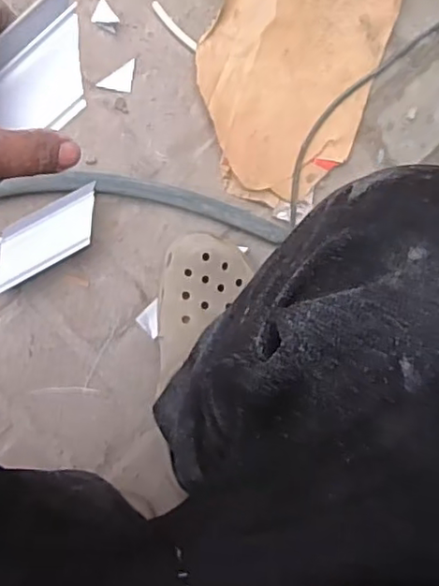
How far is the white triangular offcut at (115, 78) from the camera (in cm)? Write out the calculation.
Opposite edges: (95, 86), (135, 58)
Physical size ≈ 5.6 cm
Size in the image = √((135 − 95)² + (86 − 58)²) = 49 px
Focal length ≈ 620 px
Distance from the camera = focal length × physical size / size in the image = 620 × 5.6 / 49 = 70.9 cm
